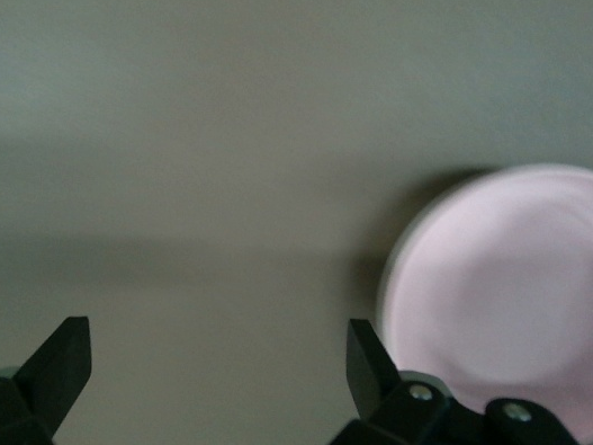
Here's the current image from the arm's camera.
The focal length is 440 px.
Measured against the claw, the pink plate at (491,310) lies right.
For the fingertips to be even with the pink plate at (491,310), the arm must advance 0.137 m.
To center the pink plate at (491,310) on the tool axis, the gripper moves 0.183 m right and 0.042 m down.
